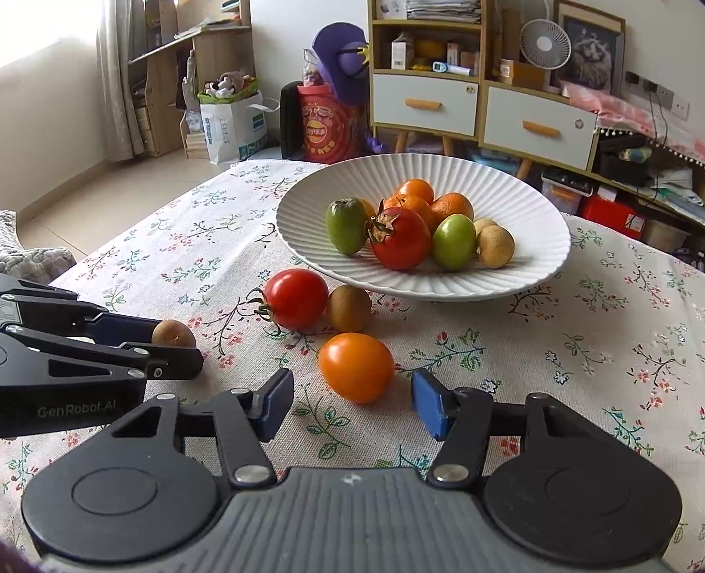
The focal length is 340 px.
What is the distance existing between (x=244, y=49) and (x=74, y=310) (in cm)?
184.3

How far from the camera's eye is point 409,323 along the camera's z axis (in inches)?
7.83

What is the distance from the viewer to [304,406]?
0.159 meters

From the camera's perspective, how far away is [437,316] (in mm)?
200

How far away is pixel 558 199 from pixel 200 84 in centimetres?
162.8

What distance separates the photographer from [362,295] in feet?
0.621

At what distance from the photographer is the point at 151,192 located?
1327 millimetres

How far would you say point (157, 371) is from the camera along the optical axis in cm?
13.8

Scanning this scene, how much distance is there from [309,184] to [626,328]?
0.275 m

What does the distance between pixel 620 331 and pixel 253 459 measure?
0.246 meters

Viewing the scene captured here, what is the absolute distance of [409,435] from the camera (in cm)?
14.3

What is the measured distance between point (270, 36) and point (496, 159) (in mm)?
1226

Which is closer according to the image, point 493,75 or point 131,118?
point 493,75

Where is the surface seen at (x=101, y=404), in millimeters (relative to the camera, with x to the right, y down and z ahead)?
(-86, 40, 86)

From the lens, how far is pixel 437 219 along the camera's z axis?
0.780 ft

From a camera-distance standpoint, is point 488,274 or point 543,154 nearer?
point 488,274

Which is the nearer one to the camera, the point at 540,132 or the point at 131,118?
the point at 540,132

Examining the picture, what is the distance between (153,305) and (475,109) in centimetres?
105.6

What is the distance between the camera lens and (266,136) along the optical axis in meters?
1.536

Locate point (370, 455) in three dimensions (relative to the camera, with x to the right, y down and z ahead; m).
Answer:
(0.008, 0.075, 0.137)

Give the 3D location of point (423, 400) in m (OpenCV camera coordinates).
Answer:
(0.024, 0.038, 0.106)

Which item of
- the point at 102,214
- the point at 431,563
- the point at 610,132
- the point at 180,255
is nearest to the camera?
the point at 431,563

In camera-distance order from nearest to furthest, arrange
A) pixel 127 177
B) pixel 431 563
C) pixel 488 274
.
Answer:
pixel 431 563, pixel 488 274, pixel 127 177
